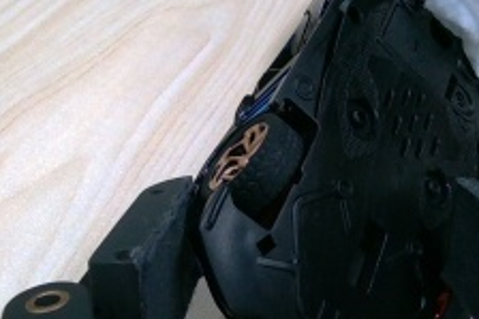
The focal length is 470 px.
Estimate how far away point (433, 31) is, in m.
0.112
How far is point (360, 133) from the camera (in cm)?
9.3
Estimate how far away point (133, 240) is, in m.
0.070
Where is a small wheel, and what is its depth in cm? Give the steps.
Pixel: (255, 168)
Edge pixels: (233, 199), (288, 125)
Size in pixels = √((288 - 233)² + (199 - 125)²) = 92 px
True size ≈ 1.7 cm
Depth = focal length × true size / size in pixels = 470 × 1.7 / 92 = 8.7 cm
